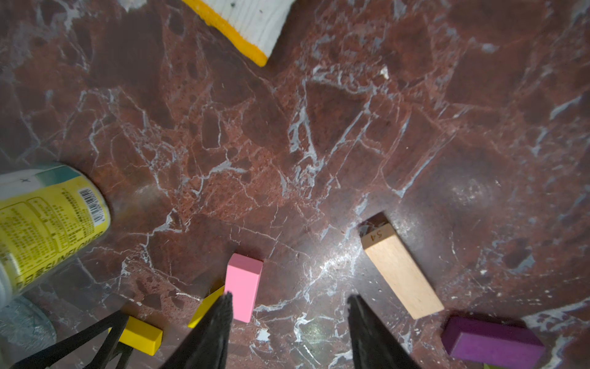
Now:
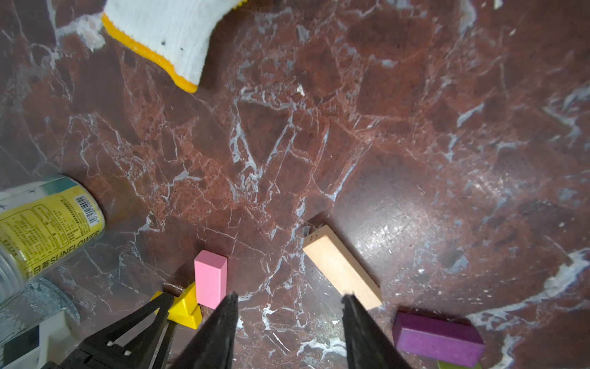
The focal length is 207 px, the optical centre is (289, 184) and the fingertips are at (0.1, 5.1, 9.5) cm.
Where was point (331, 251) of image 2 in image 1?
[397, 252]
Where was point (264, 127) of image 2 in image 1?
[334, 113]
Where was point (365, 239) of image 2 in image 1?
[429, 239]
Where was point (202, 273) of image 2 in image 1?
[234, 280]
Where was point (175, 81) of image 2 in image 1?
[243, 51]
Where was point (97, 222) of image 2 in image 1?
[103, 221]
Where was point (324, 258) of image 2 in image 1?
[388, 259]
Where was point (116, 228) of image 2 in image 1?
[125, 228]
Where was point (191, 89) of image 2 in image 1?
[262, 61]
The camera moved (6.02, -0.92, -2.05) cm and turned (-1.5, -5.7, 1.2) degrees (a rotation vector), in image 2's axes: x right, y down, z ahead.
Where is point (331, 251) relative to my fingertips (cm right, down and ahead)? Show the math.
Match in image 1: (397, 252)
Lens distortion: small
With the camera's turn undone = (397, 252) rotated by (1.5, 5.7, -1.2) degrees = (425, 247)
Disparity in x = 425 - 331 = 94 px
Pixels from centre = 425 - 289 = 136 px
Depth = (focal length * move right - pixels from centre * move ahead) / disparity = (207 * 6.02 - 136 * (-2.05)) / 94 = (1246.14 - (-278.8)) / 94 = 1524.94 / 94 = 16.2 cm
Right of the camera ~ 3.3 cm
Down from the camera ~ 4.9 cm
Offset = (right, down, depth) - fingertips = (3.3, 4.9, 16.2) - (0.1, 5.1, 9.5) = (3.2, -0.2, 6.7) cm
Would the fingertips close on that exact spot? no
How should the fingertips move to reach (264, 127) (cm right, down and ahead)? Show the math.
Match in image 1: (334, 113)
Lens distortion: small
With the camera's turn undone = (334, 113) rotated by (1.5, 5.7, -1.2) degrees = (355, 104)
Disparity in x = 355 - 264 = 91 px
Pixels from centre = 355 - 289 = 66 px
Depth = (focal length * move right - pixels from centre * move ahead) / disparity = (207 * 6.02 - 66 * (-2.05)) / 91 = (1246.14 - (-135.3)) / 91 = 1381.44 / 91 = 15.2 cm
Right of the camera ~ -1.8 cm
Down from the camera ~ -3.9 cm
Offset = (right, down, depth) - fingertips = (-1.8, -3.9, 15.2) - (0.1, 5.1, 9.5) = (-1.9, -9.0, 5.7) cm
Would the fingertips close on that exact spot? no
